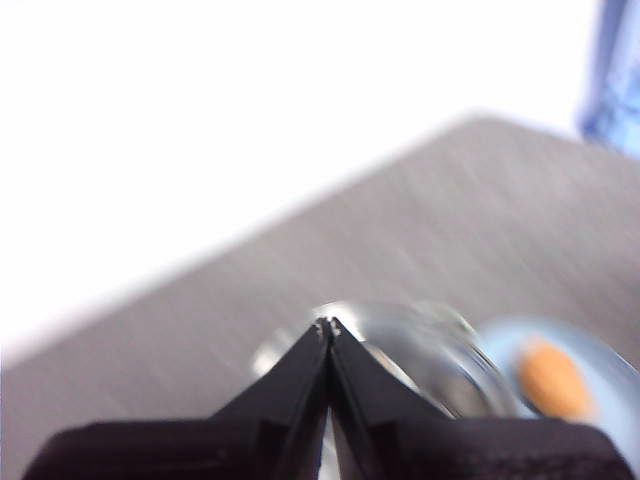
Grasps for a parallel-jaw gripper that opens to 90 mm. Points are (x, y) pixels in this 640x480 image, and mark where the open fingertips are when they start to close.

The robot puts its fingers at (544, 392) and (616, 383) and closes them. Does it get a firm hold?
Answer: No

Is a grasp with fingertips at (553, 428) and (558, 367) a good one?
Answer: No

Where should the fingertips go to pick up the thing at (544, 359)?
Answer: [[510, 388], [586, 379]]

